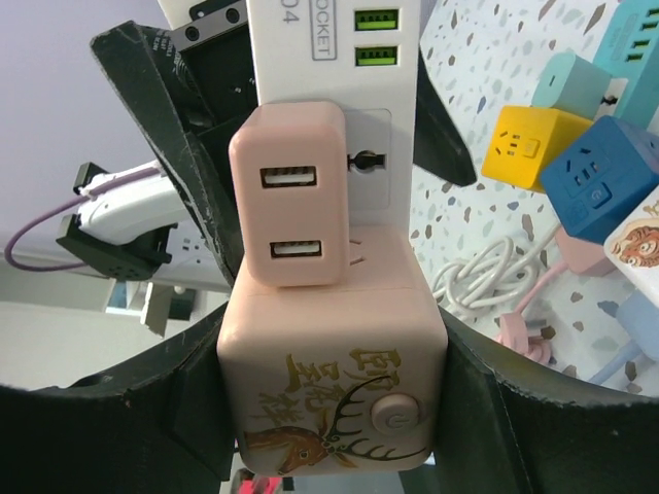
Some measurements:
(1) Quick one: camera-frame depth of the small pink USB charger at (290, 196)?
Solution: ~96mm
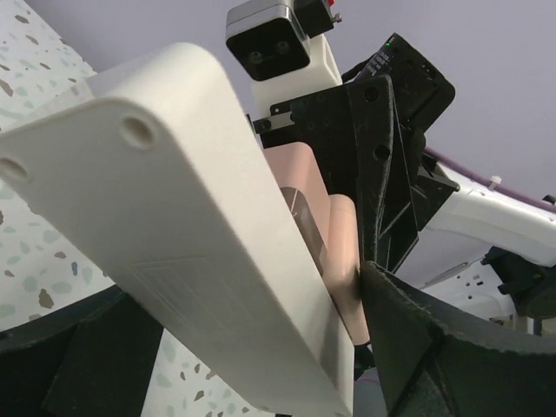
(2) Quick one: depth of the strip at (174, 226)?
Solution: ~74mm
